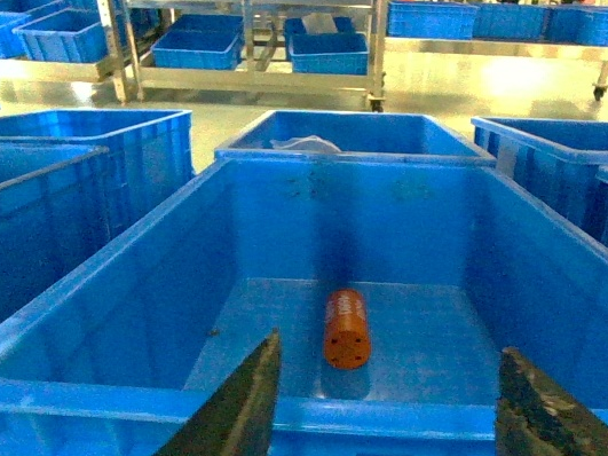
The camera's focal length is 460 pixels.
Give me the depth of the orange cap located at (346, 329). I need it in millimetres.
Roughly 413 mm.

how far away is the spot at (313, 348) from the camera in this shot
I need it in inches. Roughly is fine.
18 in.

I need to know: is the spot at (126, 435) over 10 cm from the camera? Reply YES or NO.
YES

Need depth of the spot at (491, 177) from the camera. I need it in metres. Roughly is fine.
It's about 0.50 m away.

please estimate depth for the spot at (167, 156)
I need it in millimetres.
I'd estimate 891 mm.

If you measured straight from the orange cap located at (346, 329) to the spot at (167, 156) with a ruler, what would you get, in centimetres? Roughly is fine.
They're about 61 cm apart.

